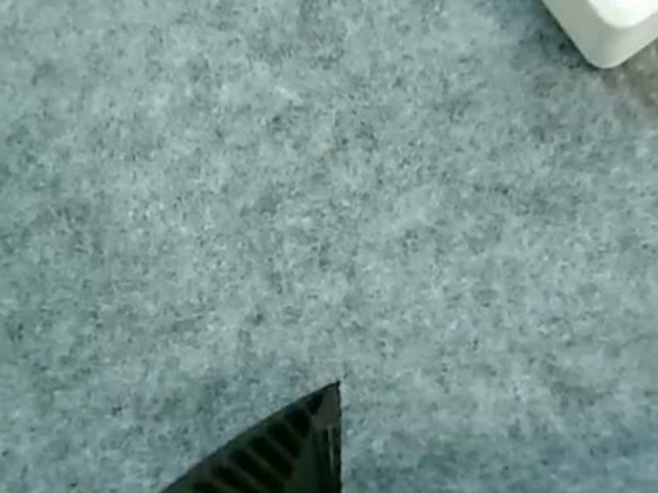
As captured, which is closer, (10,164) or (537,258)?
(537,258)

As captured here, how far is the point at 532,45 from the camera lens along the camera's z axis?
0.13m

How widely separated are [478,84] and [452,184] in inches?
0.71

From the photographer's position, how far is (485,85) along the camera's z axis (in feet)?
0.43

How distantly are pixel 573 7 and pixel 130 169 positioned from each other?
3.34 inches

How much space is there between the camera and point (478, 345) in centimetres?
12.8

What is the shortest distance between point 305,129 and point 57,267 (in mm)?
56

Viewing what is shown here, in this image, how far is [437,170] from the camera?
5.24 inches

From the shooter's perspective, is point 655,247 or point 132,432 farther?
point 132,432

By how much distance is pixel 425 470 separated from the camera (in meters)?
0.13

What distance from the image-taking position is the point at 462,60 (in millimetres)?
134

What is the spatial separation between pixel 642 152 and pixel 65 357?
0.367 ft

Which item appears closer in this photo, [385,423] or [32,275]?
[385,423]

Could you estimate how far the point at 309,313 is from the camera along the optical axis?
0.448ft

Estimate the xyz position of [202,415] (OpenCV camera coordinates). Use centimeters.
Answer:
(-2.4, 3.1, 14.0)

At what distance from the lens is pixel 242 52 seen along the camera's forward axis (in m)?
0.14

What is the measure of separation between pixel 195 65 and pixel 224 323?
4.9 centimetres

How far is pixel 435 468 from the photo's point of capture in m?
0.13

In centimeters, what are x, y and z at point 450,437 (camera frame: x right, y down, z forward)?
(2.1, 3.3, 12.8)

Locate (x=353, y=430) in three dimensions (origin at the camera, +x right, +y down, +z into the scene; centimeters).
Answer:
(0.4, 3.3, 13.2)

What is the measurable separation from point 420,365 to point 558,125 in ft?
0.16
